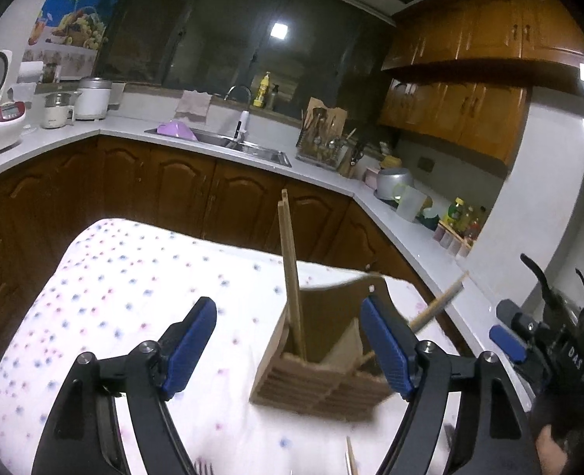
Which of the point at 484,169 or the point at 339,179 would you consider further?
the point at 339,179

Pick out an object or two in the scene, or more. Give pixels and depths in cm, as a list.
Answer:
- flowered tablecloth [116, 292]: 28.0 cm
- wooden holder [321, 382]: 19.5 cm

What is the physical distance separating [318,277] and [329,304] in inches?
10.56

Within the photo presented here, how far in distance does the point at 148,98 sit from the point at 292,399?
6.091 ft

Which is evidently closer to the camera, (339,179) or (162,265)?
(162,265)

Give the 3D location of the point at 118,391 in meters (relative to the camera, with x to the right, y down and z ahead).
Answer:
(-0.061, 0.055, 0.055)

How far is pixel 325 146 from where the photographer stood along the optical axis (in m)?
1.44

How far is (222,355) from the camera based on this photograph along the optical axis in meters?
0.28

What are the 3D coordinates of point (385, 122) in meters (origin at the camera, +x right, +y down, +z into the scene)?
(0.676, -0.824, 1.491)

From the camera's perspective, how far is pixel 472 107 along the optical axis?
74.5 cm

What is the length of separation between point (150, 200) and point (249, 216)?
1.795 ft

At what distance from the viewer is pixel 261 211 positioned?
121.1cm

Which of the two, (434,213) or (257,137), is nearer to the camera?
(434,213)

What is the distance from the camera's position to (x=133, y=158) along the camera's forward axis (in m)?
0.97

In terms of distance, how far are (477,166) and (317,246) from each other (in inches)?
41.39

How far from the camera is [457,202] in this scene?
1.03 m

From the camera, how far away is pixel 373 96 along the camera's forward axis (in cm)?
158.7

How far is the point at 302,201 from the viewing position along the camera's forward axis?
3.974 feet
